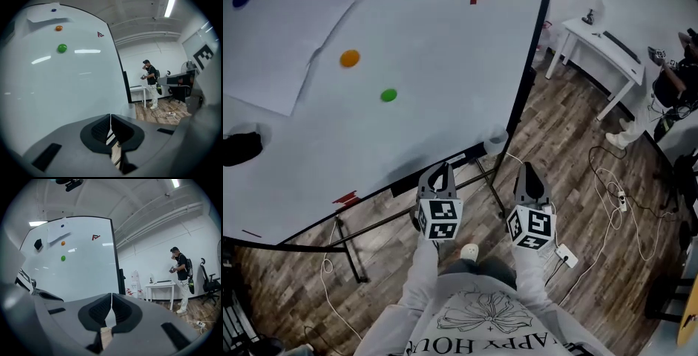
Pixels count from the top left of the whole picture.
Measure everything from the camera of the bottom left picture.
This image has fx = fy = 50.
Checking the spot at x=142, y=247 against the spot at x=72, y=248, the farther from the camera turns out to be the spot at x=142, y=247.
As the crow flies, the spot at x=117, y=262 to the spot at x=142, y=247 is 2.47 m.
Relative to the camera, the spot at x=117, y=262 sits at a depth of 0.35 m.
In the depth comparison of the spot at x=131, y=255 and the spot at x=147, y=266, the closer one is the spot at x=147, y=266.
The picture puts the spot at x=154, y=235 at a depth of 1.67 m.
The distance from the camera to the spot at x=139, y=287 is 2.04 m.
